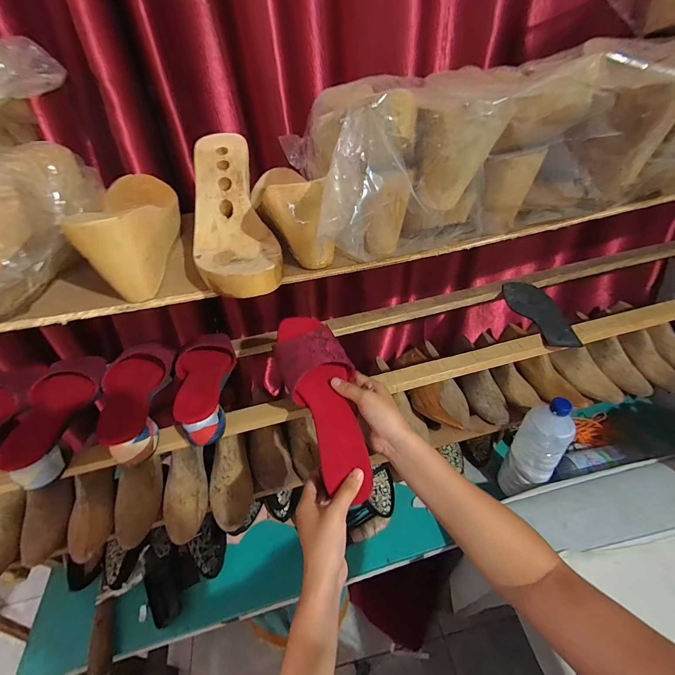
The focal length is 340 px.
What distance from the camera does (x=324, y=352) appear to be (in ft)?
1.422

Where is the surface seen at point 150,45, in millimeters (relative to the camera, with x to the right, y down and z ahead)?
(-239, -374, 433)

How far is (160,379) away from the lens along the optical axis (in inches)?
20.53

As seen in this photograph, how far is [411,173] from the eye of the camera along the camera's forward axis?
29.4 centimetres

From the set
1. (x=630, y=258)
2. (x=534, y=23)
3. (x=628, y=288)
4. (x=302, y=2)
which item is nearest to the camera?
(x=302, y=2)

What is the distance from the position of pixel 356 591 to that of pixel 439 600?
0.281 m

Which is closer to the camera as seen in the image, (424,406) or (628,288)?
(424,406)

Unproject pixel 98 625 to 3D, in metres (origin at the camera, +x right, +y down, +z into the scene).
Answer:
(-0.463, 0.559, 0.654)

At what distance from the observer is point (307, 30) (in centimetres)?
50.2

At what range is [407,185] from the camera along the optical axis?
26.1 cm

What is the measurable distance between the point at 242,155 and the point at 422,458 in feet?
1.315

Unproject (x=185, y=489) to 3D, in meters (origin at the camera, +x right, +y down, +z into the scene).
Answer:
(-0.277, 0.277, 0.614)

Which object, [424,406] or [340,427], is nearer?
[340,427]

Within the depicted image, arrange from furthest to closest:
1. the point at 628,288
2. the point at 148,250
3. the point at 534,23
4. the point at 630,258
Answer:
the point at 628,288, the point at 630,258, the point at 534,23, the point at 148,250

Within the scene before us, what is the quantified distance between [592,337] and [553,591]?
1.284ft

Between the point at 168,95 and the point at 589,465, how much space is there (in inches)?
40.95

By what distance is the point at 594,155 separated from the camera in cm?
28.7

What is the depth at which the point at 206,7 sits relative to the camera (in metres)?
0.473

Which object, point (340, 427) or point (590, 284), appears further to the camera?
point (590, 284)

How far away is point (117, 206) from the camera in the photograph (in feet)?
1.272

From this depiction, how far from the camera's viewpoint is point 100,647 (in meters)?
0.647

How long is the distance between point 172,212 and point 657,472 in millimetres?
977

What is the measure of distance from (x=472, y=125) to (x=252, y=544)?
87.1 cm
